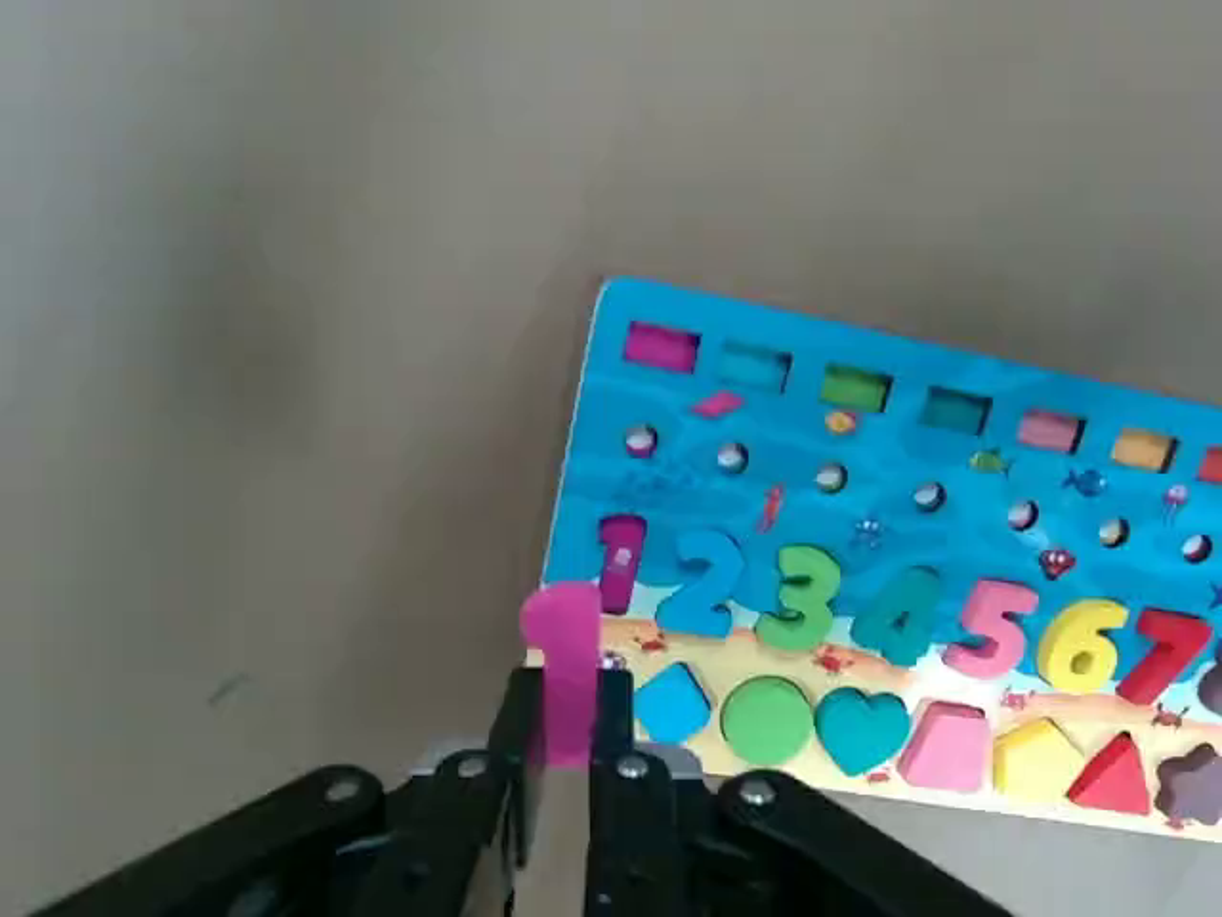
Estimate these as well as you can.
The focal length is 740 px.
| 3D dist the teal heart seen at (860,726) to the toy board seen at (898,568) (millimetres) | 62 |
| camera-to-toy board distance (millimetres) | 270 |
| the teal heart range from camera (millimetres) | 278 |
| the teal heart width (real) (millimetres) | 33 |
